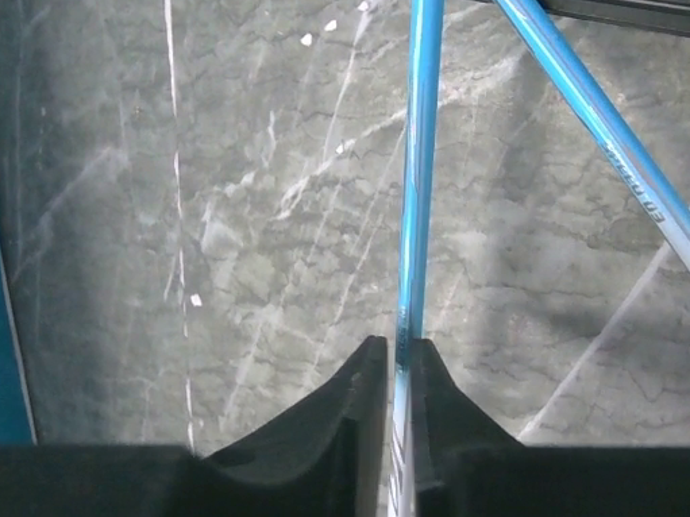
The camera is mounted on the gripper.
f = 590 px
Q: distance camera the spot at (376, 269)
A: That's 19.2 cm.
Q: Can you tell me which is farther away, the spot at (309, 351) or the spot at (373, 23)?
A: The more distant is the spot at (309, 351).
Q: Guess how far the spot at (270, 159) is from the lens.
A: The depth is 21.2 cm.
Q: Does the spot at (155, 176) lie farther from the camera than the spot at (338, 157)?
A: Yep
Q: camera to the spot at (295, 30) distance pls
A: I'd estimate 19.3 cm.
